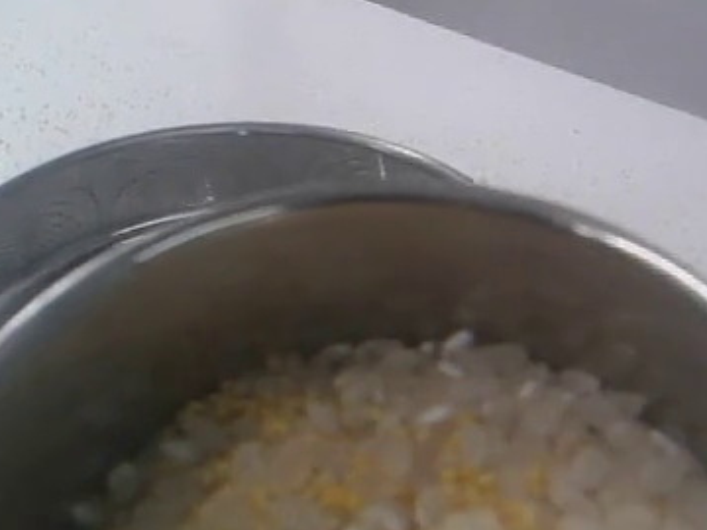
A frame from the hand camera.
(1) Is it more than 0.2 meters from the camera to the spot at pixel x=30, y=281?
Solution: Yes.
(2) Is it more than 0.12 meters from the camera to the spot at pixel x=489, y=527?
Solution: No.
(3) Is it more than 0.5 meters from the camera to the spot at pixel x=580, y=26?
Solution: Yes.
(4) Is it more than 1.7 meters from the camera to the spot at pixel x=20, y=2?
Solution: No.
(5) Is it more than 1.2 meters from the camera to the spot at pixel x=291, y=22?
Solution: No.
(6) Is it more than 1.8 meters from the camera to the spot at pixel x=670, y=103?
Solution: No.
